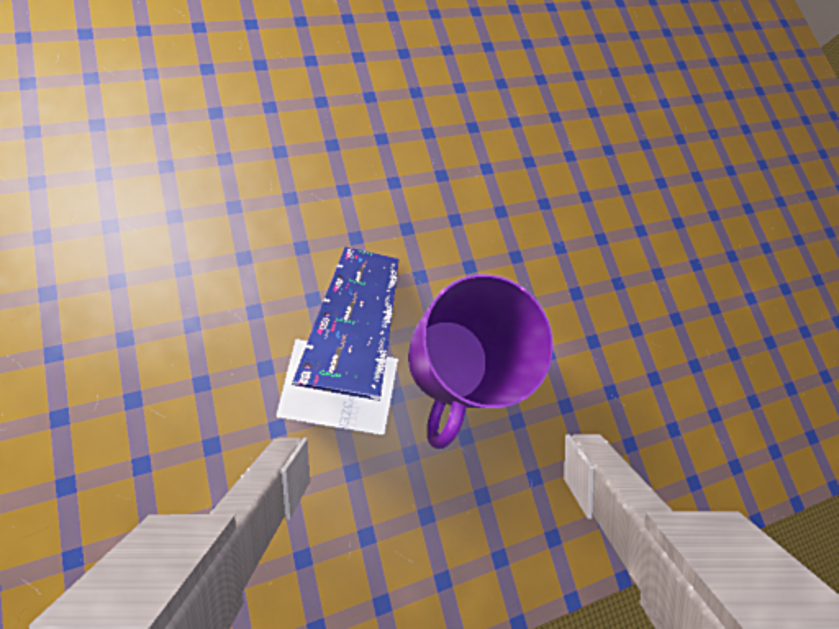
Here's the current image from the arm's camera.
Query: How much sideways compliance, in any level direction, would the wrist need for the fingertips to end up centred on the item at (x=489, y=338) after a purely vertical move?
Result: 85 mm
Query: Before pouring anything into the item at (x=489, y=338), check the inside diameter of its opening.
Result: 86 mm
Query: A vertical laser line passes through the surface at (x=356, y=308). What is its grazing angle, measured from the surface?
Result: 50 deg
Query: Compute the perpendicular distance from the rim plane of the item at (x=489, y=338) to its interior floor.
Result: 116 mm
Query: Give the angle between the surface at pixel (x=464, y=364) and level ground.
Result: 0 deg
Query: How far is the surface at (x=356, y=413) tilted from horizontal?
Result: 0 deg
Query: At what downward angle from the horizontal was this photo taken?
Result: 73 deg
